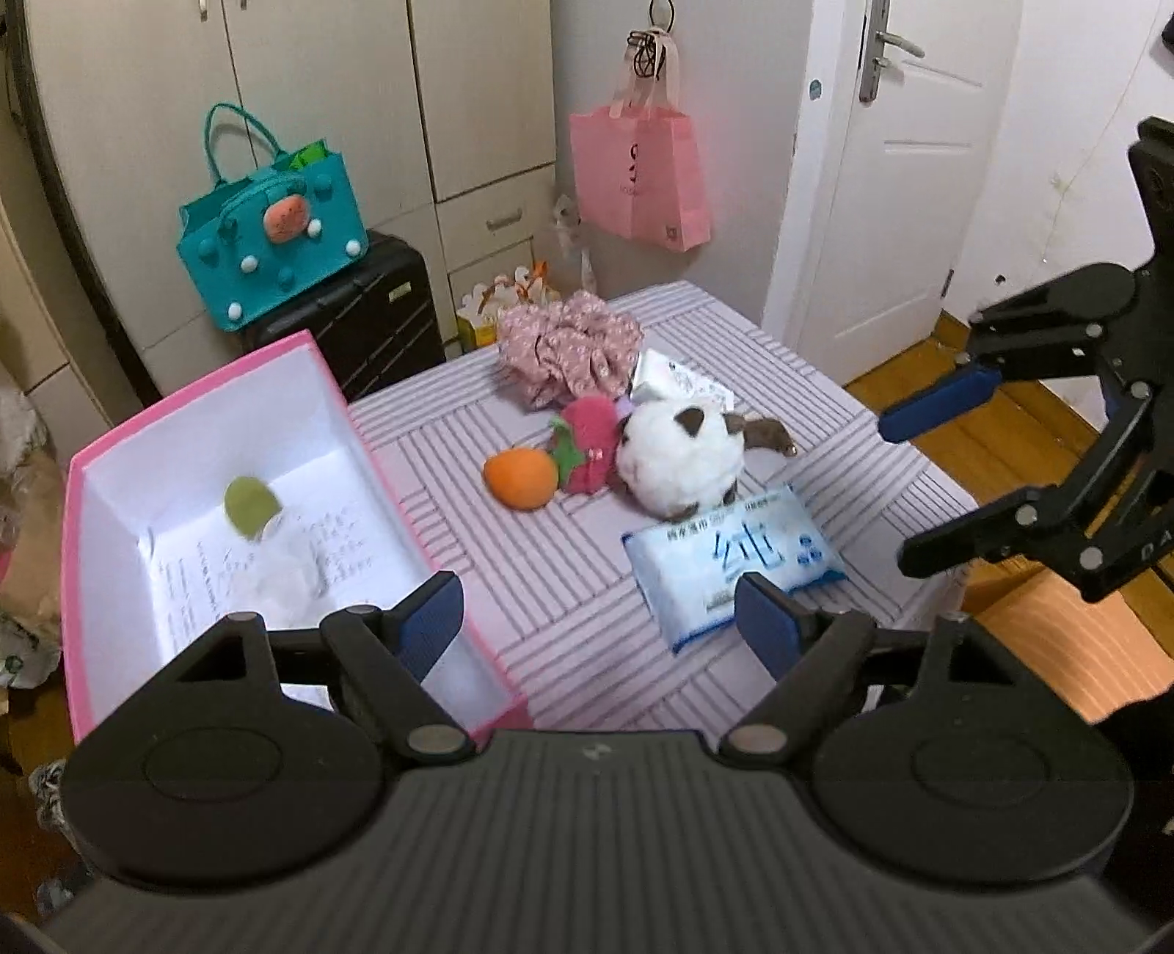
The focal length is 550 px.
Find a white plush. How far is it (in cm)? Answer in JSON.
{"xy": [674, 472], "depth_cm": 32.0}
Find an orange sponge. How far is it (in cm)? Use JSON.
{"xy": [523, 475], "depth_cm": 34.6}
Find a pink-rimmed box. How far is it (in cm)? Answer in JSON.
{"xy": [148, 544], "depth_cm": 31.0}
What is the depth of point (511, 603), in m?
0.32
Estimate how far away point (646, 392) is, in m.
0.38
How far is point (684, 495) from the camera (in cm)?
32.6
